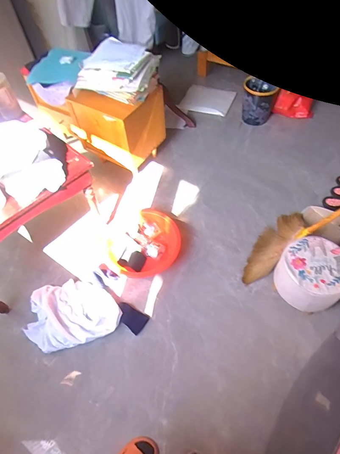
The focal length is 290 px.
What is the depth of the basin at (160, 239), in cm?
148.0
